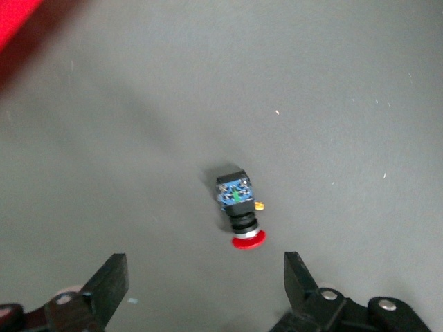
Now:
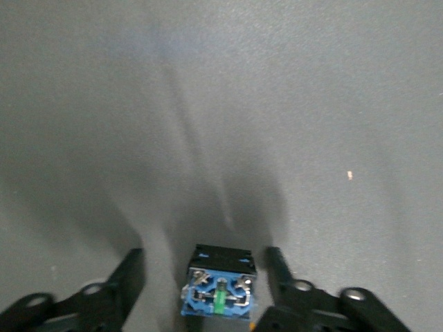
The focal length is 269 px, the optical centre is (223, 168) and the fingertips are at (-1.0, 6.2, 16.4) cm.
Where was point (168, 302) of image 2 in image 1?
[215, 211]
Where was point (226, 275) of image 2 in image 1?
[234, 182]
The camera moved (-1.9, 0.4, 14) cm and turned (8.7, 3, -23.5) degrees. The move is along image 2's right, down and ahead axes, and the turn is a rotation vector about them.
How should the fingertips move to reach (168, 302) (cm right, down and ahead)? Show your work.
In image 1: (215, 211)
Lens distortion: small
Without the rotation = (215, 211) rotated by (-8.7, -3, 23.5) degrees = (175, 243)
Shift in y = 243 − 302 = -59 px
Pixels from centre = 243 − 168 = 75 px
Depth = (focal length × move down − pixels from centre × move ahead) ÷ shift = (269 × 0.4 − 75 × 14) ÷ (-59) = (107.6 − 1050) ÷ (-59) = -942.4 ÷ (-59) = 16.0 cm
Right of the camera = (x − centre x) × depth ÷ focal length = (168 − 223) × 16.0 ÷ 269 = -3.3 cm
Down from the camera = (y − centre y) × depth ÷ focal length = (302 − 168) × 16.0 ÷ 269 = 8.0 cm
Offset = (right, down, depth) − fingertips = (-3.3, 8.0, 16.0) − (-1.0, 6.2, 16.4) = (-2.3, 1.8, -0.4) cm
Between the fingers? maybe
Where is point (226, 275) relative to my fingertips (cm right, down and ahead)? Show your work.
In image 1: (234, 182)
Lens distortion: small
Without the rotation = (234, 182) rotated by (-8.7, -3, 23.5) degrees = (205, 223)
Shift in y = 223 − 275 = -52 px
Pixels from centre = 223 − 168 = 55 px
Depth = (focal length × move down − pixels from centre × move ahead) ÷ shift = (269 × 0.4 − 55 × 14) ÷ (-52) = (107.6 − 770) ÷ (-52) = -662.4 ÷ (-52) = 12.7 cm
Right of the camera = (x − centre x) × depth ÷ focal length = (226 − 223) × 12.7 ÷ 269 = 0.1 cm
Down from the camera = (y − centre y) × depth ÷ focal length = (275 − 168) × 12.7 ÷ 269 = 5.1 cm
Offset = (right, down, depth) − fingertips = (0.1, 5.1, 12.7) − (-1.0, 6.2, 16.4) = (1.1, -1.1, -3.7) cm
Between the fingers? maybe
